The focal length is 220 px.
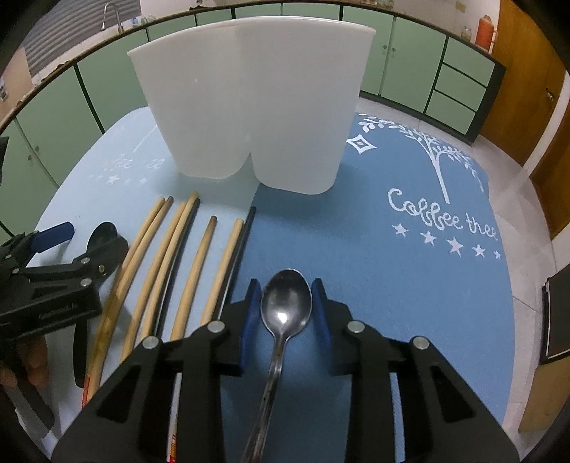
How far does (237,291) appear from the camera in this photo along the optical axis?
0.124 metres

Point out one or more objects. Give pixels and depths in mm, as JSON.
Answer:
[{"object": "darker blue mat", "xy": [410, 303], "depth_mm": 118}, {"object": "metal spoon", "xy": [286, 303], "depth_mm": 113}, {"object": "chopsticks", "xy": [195, 272], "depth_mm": 126}, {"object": "white utensil holder", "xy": [249, 107], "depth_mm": 113}]

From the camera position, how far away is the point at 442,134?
46.04 inches

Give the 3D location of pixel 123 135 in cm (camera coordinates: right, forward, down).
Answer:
(-23.6, 22.9, -14.3)

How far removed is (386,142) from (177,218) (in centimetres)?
21.3

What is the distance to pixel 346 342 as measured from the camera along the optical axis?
7.1 cm

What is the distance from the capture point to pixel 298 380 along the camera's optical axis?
0.321 feet

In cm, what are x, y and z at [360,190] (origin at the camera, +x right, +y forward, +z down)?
(5.9, 16.5, -3.4)

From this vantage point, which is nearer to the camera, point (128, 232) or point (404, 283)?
point (404, 283)

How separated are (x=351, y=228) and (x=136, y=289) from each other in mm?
156

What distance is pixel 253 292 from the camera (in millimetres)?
108

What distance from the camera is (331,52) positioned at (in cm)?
7.0

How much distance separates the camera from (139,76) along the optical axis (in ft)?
0.299

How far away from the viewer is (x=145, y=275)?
12.8 centimetres

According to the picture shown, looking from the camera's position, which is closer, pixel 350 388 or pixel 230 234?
pixel 350 388

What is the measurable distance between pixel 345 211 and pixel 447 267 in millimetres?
92

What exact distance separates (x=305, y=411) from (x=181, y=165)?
0.200 m

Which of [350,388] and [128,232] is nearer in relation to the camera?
[350,388]
